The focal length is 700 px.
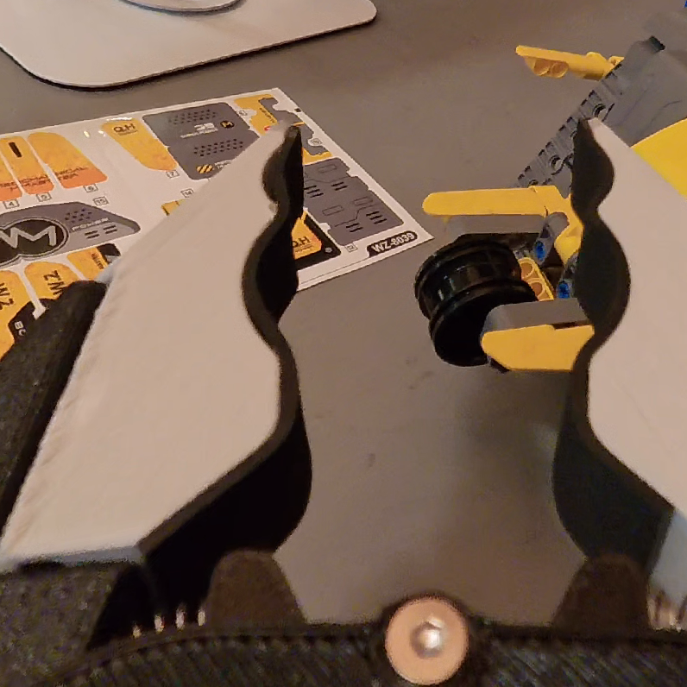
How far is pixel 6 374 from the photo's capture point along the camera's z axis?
3.44 inches

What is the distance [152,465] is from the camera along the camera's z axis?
0.076 m

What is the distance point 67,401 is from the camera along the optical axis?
0.083 metres

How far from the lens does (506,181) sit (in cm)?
33.3

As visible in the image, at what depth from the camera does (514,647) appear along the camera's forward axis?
0.184ft

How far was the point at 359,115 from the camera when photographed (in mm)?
351

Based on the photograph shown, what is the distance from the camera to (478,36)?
441mm

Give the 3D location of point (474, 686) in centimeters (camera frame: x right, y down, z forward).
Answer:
(1.0, 2.4, 5.5)

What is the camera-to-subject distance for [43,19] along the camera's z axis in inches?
13.73

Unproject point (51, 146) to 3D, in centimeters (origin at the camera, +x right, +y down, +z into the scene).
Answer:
(-11.7, -8.4, 29.4)

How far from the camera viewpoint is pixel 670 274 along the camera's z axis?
8.9 cm
